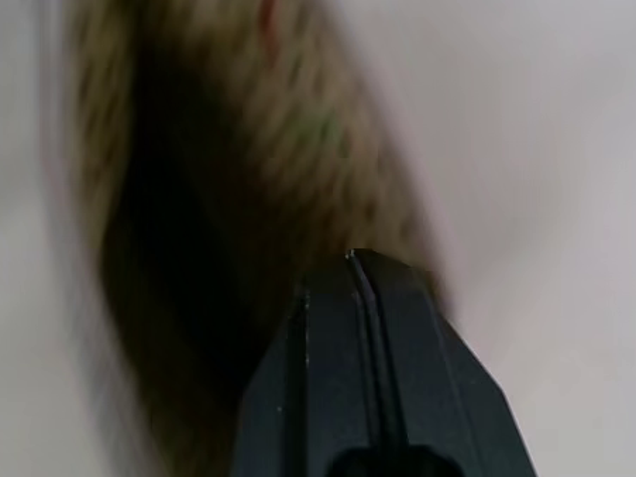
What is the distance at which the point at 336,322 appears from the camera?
7.0cm

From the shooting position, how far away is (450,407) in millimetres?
62

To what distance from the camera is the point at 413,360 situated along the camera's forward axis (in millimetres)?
65

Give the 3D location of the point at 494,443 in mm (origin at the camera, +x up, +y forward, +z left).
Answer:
(-22, 60, -19)

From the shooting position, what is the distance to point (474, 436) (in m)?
0.060

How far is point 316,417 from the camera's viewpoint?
59 millimetres

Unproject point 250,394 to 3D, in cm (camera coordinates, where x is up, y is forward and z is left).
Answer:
(-1.8, 6.5, 0.8)

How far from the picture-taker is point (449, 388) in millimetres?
64

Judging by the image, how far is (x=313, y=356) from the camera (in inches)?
2.57

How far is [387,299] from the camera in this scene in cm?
7.3

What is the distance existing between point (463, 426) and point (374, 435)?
0.010m

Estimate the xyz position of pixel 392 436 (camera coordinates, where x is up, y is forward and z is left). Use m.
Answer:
(-0.021, 0.059, -0.008)

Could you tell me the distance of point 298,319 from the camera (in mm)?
73
